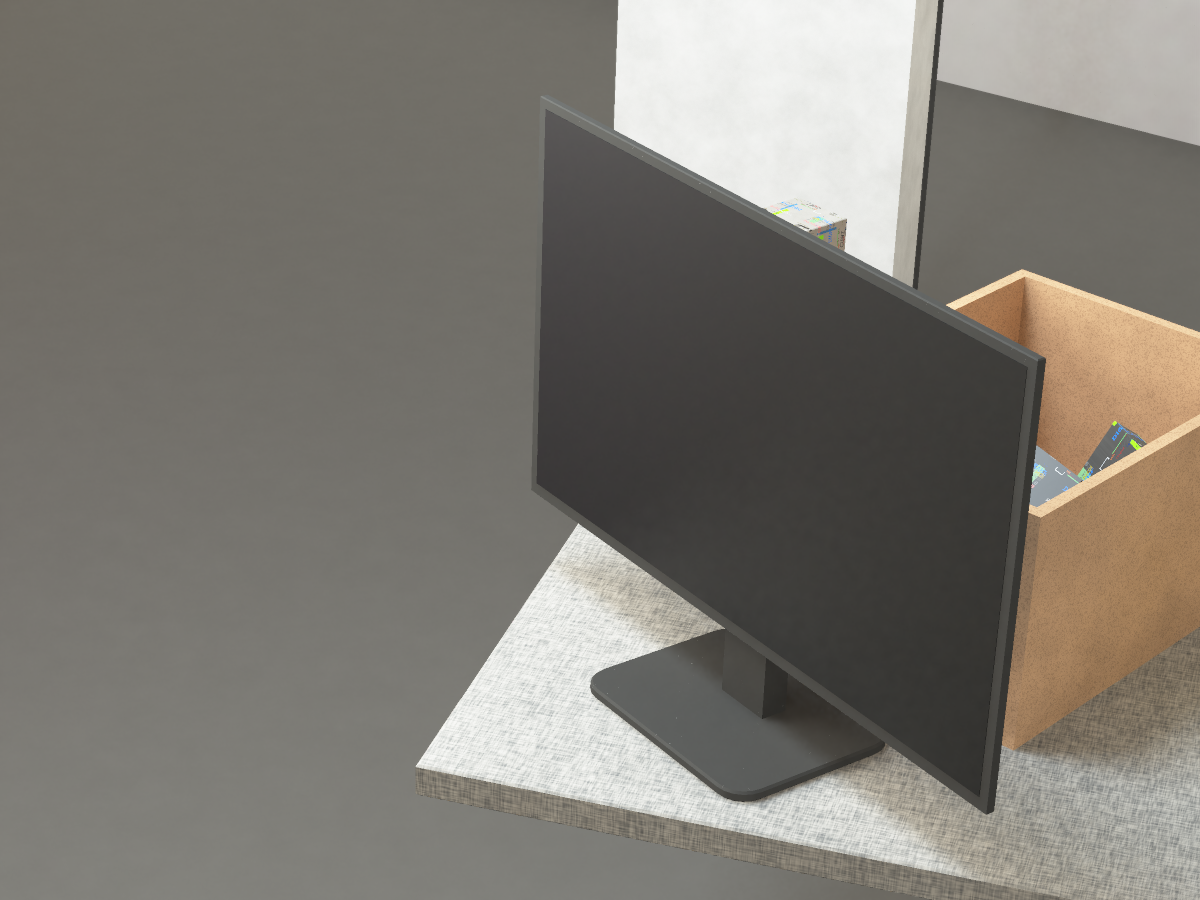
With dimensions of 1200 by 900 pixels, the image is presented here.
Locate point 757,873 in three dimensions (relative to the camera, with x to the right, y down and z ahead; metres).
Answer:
(0.194, 0.522, 3.447)

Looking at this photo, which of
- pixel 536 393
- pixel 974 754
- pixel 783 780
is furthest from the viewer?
pixel 536 393

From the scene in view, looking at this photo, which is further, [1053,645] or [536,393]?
[536,393]

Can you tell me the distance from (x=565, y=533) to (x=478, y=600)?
24.0cm

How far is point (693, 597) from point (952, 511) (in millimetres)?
370

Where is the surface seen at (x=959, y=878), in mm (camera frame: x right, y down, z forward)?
(278, 331, 2162)

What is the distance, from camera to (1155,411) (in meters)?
2.592

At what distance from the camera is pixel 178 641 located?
3.891 metres

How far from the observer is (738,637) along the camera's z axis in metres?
2.313

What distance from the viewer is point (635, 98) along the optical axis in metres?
3.704

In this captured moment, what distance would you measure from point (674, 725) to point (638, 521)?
186 millimetres

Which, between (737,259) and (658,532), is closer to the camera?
(737,259)

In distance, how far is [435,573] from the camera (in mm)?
4083

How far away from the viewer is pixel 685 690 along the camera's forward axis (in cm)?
236.7

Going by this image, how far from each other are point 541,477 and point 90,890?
3.761 feet

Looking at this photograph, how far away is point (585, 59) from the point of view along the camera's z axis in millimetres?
6110

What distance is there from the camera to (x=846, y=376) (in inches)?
82.88

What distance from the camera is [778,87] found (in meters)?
3.638

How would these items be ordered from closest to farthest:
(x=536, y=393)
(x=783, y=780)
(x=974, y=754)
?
1. (x=974, y=754)
2. (x=783, y=780)
3. (x=536, y=393)

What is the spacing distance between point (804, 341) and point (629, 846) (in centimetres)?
147.5

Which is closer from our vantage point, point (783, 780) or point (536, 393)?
point (783, 780)

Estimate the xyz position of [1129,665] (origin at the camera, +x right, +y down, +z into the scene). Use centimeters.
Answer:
(46.0, 18.7, 242.8)

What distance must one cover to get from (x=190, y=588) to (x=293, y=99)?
6.671 ft
